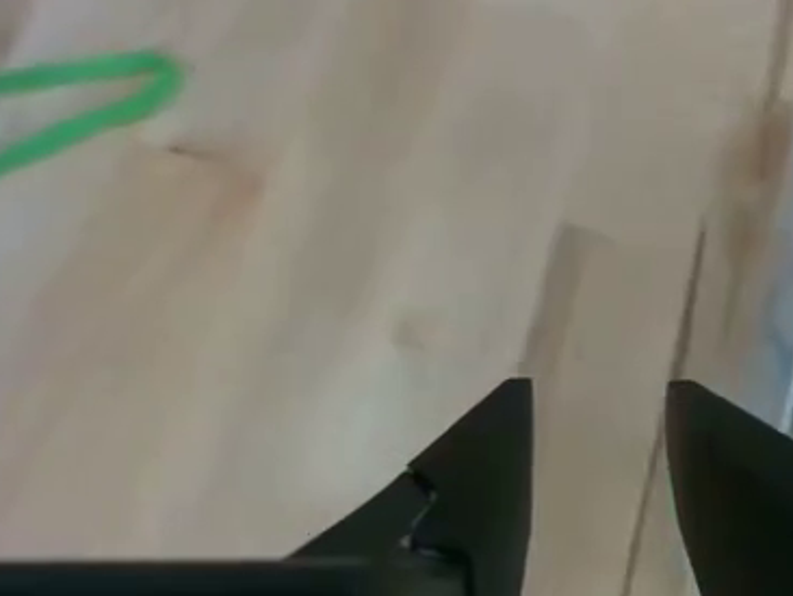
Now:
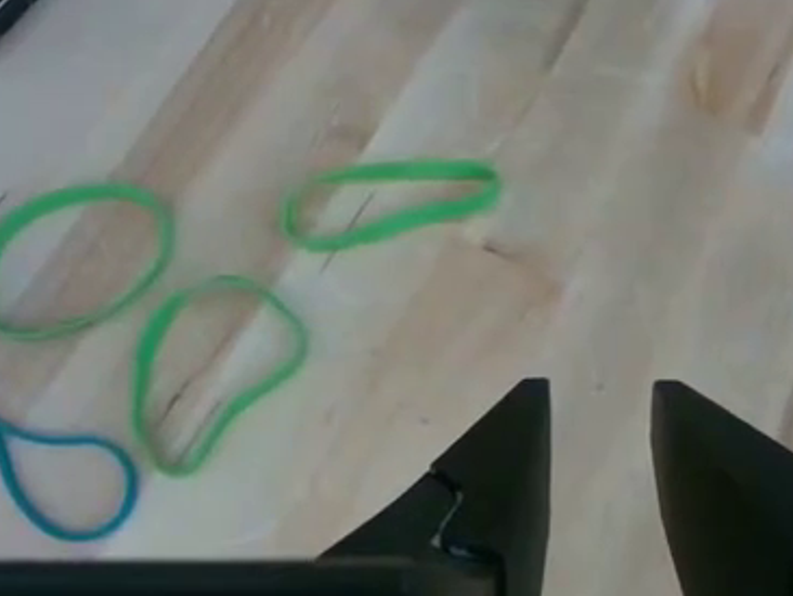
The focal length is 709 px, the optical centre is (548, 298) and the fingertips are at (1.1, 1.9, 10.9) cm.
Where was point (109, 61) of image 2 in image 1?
out of view
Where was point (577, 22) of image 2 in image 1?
out of view
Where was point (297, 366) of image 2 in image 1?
out of view
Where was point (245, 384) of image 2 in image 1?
out of view
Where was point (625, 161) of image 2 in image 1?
[332, 24]
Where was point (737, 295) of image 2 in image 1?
[477, 158]
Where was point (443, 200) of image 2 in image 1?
[112, 102]
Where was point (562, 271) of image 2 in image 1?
[265, 164]
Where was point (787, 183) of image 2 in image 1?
[532, 18]
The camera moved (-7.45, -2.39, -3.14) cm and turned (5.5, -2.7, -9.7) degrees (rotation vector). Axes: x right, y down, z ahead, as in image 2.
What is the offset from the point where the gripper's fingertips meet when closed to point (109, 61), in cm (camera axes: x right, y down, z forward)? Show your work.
Same point in image 1: out of view, so can't triangulate
Depth ≈ 26.1 cm
Right of the camera ≈ -16.4 cm
Down from the camera ≈ -8.8 cm
From the fingertips = (right, down, depth) - fingertips = (-16.4, -8.8, 26.1) - (1.1, 1.9, 10.9) = (-17.5, -10.7, 15.2) cm
Between the fingers? no
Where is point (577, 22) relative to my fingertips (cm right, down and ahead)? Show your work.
Same point in image 1: out of view, so can't triangulate
Depth ≈ 29.0 cm
Right of the camera = (x - centre x) * depth / focal length = (577 - 548) * 29.0 / 709 = 1.2 cm
Down from the camera = (y - centre y) * depth / focal length = (22 - 298) * 29.0 / 709 = -11.3 cm
From the fingertips = (right, down, depth) - fingertips = (1.2, -11.3, 29.0) - (1.1, 1.9, 10.9) = (0.1, -13.2, 18.1) cm
Between the fingers? no
